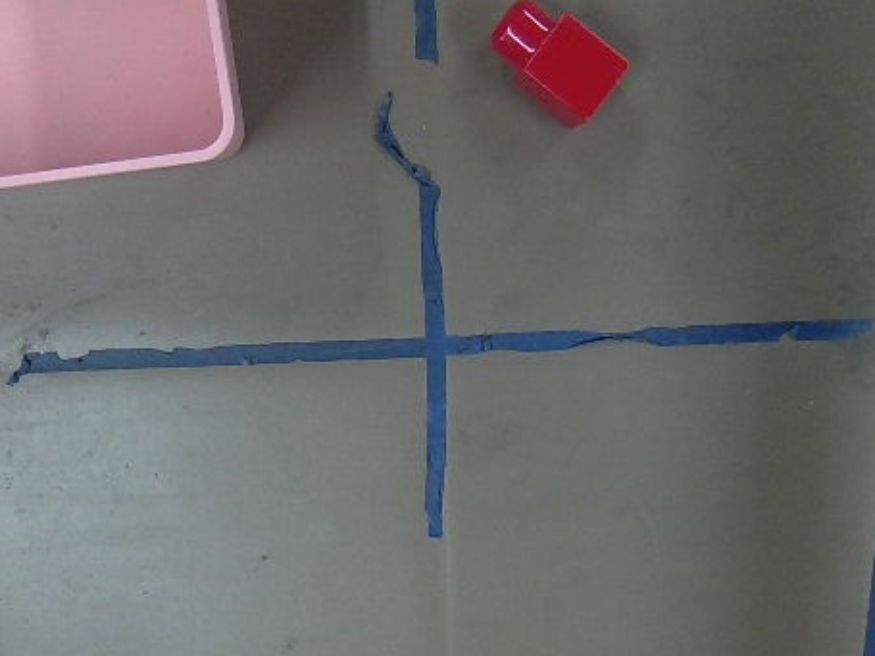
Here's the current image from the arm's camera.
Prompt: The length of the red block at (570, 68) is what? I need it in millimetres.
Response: 57 millimetres

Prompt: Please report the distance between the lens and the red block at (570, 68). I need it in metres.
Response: 0.391 metres

